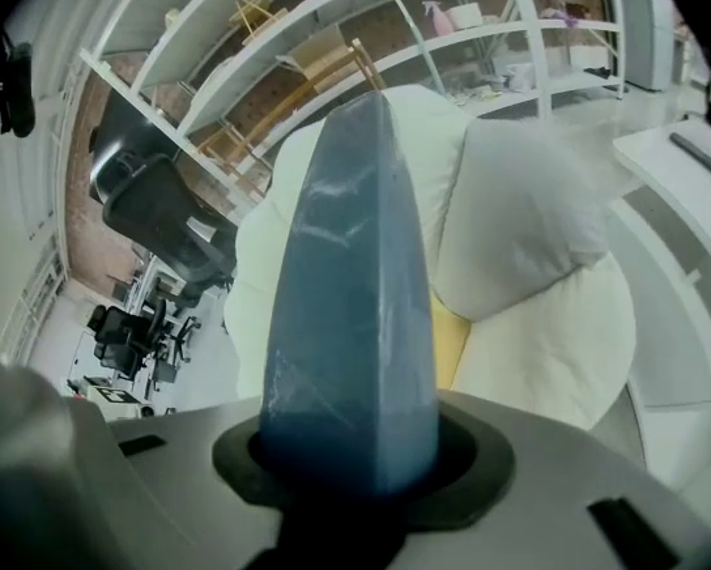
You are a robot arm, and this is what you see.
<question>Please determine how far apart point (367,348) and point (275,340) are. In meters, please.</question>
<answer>0.033 m</answer>
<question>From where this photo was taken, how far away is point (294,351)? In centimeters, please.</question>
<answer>6.2 cm</answer>
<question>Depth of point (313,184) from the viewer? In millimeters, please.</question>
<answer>84 mm</answer>
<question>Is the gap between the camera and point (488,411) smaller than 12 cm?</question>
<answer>yes</answer>
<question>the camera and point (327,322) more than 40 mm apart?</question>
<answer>yes</answer>
